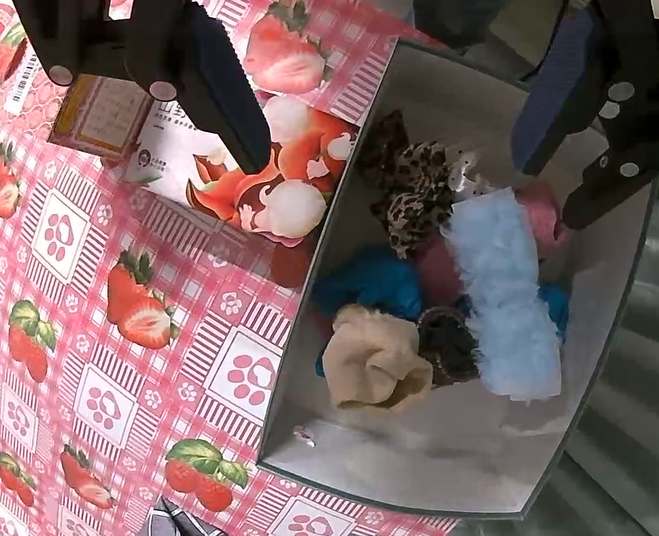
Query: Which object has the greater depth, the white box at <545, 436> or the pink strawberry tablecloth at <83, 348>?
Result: I think the pink strawberry tablecloth.
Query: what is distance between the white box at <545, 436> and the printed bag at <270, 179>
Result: They're about 26.9 centimeters apart.
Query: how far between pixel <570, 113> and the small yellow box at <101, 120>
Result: Best guess: 24.6 centimeters.
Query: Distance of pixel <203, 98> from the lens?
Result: It's about 8.1 centimeters away.
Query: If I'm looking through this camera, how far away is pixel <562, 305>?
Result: Around 25.5 centimeters.
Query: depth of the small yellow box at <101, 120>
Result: The depth is 20.1 centimeters.
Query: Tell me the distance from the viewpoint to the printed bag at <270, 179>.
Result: Somewhere near 23.9 centimeters.
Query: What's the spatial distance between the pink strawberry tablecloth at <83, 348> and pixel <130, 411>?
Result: It's about 7.8 centimeters.
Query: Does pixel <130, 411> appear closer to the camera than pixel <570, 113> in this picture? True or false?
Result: false
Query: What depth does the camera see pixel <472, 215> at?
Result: Estimated at 20.6 centimeters.
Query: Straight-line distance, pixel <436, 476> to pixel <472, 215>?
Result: The distance is about 20.8 centimeters.
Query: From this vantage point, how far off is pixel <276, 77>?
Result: The camera is 29.7 centimeters from pixel <276, 77>.
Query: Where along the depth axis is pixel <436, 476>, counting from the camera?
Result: Maybe 26.9 centimeters.
